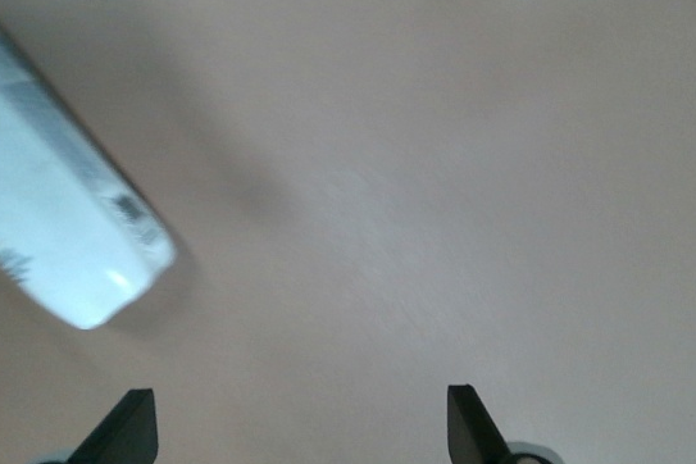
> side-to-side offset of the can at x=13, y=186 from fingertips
5.3 inches to the left.
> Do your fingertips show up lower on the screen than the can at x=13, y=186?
Yes.
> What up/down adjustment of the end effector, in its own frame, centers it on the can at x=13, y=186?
2.5 inches up.
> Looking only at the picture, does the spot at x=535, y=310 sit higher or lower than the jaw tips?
Higher.
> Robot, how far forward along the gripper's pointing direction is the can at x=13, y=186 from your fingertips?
2.7 inches.
